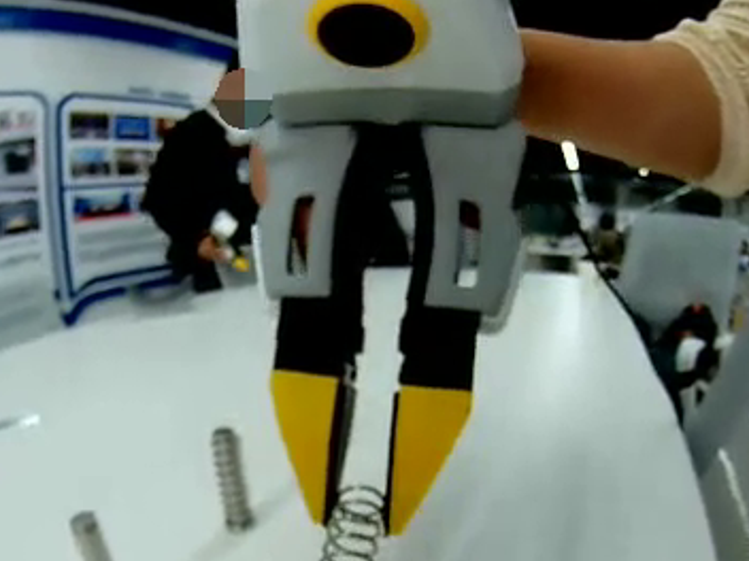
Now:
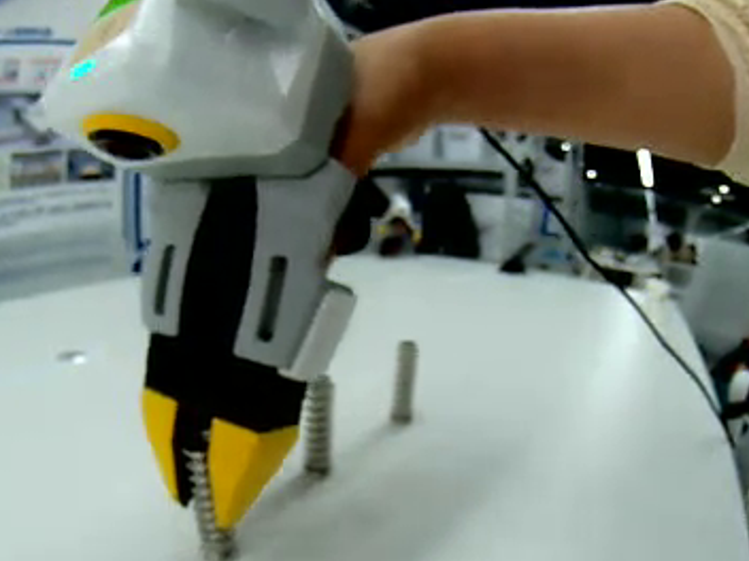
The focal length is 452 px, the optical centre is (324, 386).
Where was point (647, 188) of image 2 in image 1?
[573, 171]
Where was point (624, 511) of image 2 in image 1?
[575, 516]
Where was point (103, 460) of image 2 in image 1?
[40, 533]
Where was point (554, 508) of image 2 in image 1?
[499, 526]
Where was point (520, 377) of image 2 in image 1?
hidden
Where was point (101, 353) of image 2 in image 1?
[35, 417]
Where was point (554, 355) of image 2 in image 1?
[491, 357]
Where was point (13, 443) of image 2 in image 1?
out of view
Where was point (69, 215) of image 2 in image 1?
out of view
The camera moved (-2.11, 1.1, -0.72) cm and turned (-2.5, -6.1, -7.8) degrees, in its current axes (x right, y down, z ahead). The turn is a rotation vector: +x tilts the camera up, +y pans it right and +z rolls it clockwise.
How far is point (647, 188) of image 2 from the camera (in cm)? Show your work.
Same point in image 1: (573, 171)
Lens distortion: too large to triangulate
Depth by eye ≈ 314.5 cm
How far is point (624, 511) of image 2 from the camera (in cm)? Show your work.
Same point in image 1: (575, 516)
Lens distortion: too large to triangulate
Depth by eye ≈ 21.0 cm
